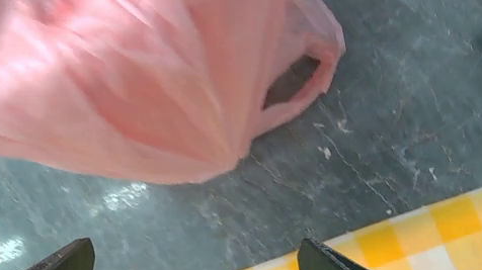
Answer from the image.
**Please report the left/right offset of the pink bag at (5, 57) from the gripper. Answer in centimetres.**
left 5.5 centimetres

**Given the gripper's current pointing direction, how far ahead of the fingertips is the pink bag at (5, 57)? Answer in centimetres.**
~2.5 centimetres

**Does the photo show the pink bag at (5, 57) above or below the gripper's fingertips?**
above

